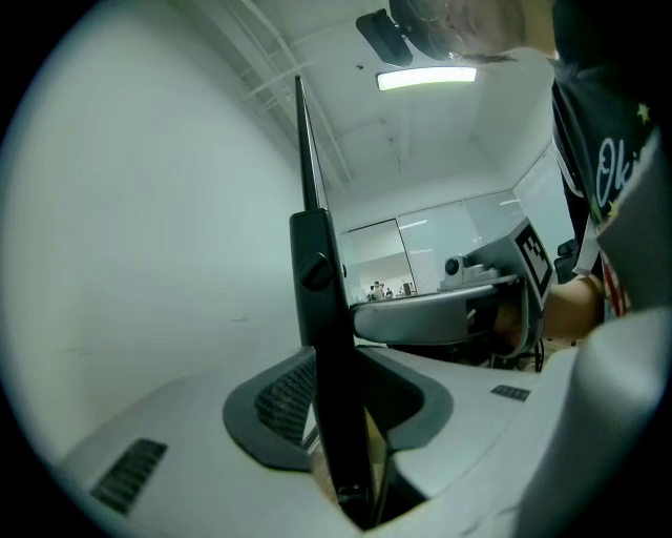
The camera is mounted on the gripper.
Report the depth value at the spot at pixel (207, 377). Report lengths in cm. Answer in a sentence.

The camera sees the spot at pixel (207, 377) at a depth of 42 cm.

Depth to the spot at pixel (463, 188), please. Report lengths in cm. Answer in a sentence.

The spot at pixel (463, 188) sits 203 cm from the camera.

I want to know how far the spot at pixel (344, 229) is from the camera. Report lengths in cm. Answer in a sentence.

The camera sees the spot at pixel (344, 229) at a depth of 259 cm.

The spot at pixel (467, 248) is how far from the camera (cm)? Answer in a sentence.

The spot at pixel (467, 248) is at a depth of 198 cm.

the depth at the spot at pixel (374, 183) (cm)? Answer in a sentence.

From the lens, the spot at pixel (374, 183) is about 252 cm away.

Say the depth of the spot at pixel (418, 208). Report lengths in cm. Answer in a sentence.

The z-distance from the camera to the spot at pixel (418, 208) is 225 cm.

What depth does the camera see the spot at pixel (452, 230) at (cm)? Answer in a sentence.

The depth of the spot at pixel (452, 230) is 207 cm.

